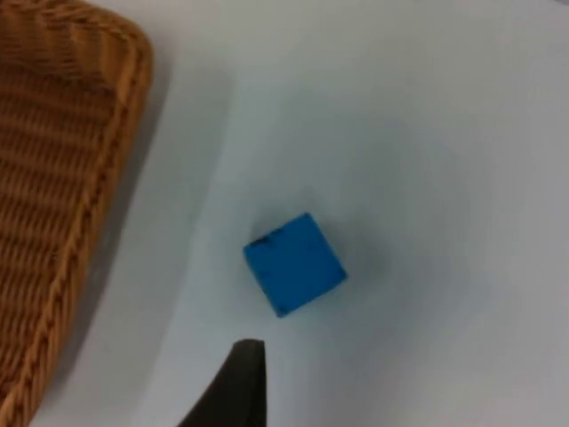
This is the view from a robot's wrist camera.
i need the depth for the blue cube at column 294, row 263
~34.1 cm.
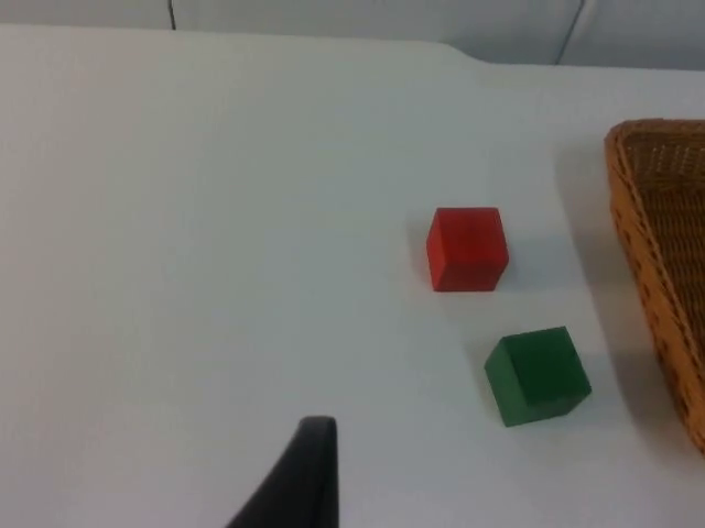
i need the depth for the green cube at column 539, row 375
~45.7 cm.
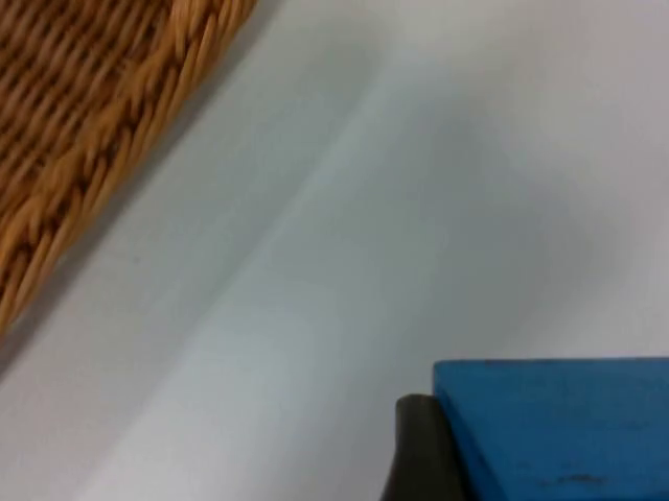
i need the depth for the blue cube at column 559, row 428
~9.4 cm.
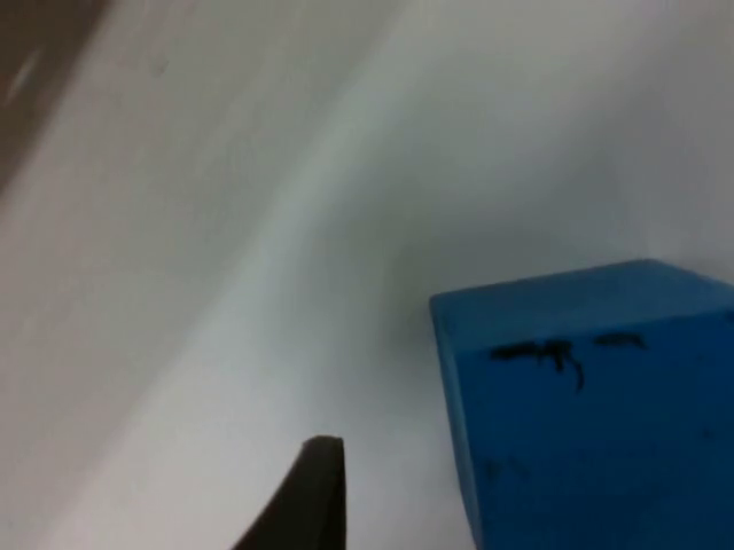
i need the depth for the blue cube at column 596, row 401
~11.3 cm.
